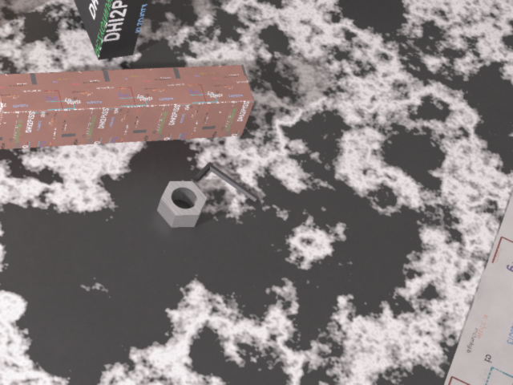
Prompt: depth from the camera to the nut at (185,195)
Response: 4.1 feet.

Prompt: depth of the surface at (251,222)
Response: 4.1 feet.

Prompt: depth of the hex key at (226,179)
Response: 4.2 feet.

